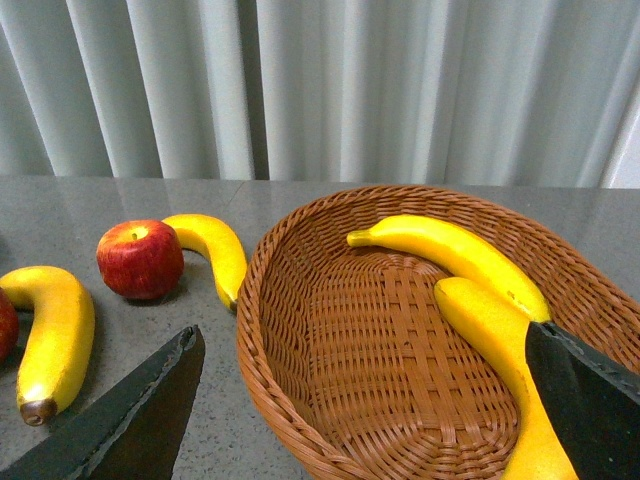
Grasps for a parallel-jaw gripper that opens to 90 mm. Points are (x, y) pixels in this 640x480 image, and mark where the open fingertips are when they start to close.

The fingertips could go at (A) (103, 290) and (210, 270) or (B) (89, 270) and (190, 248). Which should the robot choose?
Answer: B

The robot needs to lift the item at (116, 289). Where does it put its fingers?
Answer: [[88, 273], [191, 249]]

